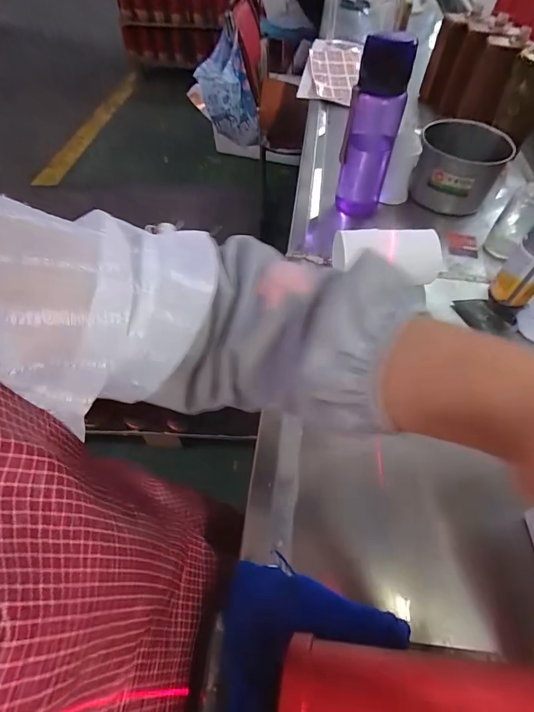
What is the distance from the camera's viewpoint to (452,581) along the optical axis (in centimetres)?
36.4

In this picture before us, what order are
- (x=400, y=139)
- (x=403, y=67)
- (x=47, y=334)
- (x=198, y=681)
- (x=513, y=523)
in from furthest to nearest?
(x=400, y=139)
(x=403, y=67)
(x=513, y=523)
(x=198, y=681)
(x=47, y=334)

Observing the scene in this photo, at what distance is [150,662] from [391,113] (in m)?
0.655

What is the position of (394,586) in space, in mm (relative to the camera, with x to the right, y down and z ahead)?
(126, 228, 378)

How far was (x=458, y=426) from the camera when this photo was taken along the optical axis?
0.181 metres

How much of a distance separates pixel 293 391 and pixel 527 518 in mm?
288

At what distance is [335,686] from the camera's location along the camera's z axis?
0.202 metres

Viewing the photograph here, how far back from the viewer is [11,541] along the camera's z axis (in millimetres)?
153

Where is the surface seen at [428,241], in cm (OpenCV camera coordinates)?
(21.6, -15.4, 51.4)

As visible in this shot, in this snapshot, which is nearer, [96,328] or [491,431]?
[491,431]

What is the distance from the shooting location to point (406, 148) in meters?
0.585

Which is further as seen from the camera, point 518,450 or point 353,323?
point 353,323

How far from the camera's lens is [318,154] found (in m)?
1.089

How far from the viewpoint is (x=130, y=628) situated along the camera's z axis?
0.235 m

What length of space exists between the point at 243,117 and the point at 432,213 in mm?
820

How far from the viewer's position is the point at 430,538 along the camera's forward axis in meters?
0.381

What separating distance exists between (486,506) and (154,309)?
355 mm

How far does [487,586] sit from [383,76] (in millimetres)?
584

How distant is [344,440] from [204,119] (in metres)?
2.307

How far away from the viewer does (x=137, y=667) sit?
242 mm

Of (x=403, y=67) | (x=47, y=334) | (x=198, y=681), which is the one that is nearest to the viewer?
(x=47, y=334)

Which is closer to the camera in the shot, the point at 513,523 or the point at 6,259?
the point at 6,259

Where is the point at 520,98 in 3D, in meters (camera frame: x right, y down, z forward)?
(0.439, -0.447, 0.663)
